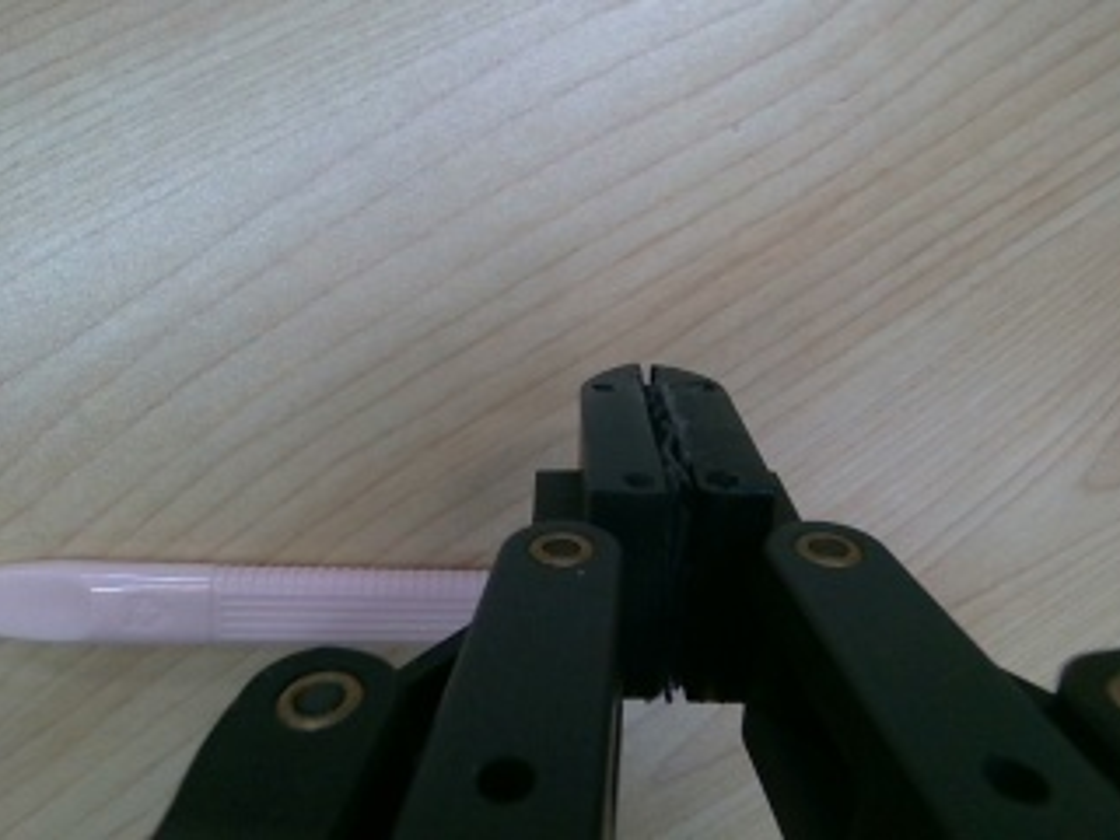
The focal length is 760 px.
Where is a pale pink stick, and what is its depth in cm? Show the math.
Pixel: (145, 600)
Edge pixels: (157, 565), (157, 642)
Span in the image = 642 - 565 = 77 px
Real span ≈ 1.2 cm
Distance from the camera = focal length × real span / span in the image = 760 × 1.2 / 77 = 11.8 cm
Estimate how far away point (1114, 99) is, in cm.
15.1
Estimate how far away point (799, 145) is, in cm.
13.6
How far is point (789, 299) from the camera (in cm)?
13.8
